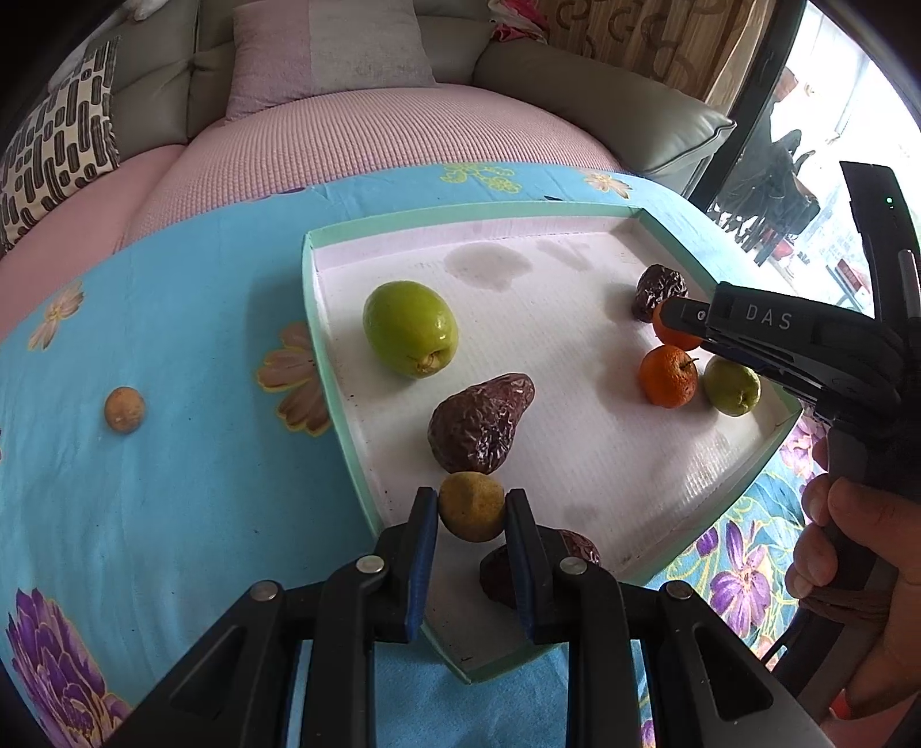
Operator: Please tell me the depth of the small yellow-brown fruit at (472, 506) as seen from the camera.
Options: 4.4 in | 8.3 in | 15.7 in
Robot: 4.4 in
Operator: teleop here, will the big green fruit at (409, 328) fit between the pads at 0.83 in open?
Options: Yes | No
Robot: No
Operator: Work out how far the wrinkled dark date is from the camera's viewpoint.
Options: 5.1 in | 9.4 in
Robot: 5.1 in
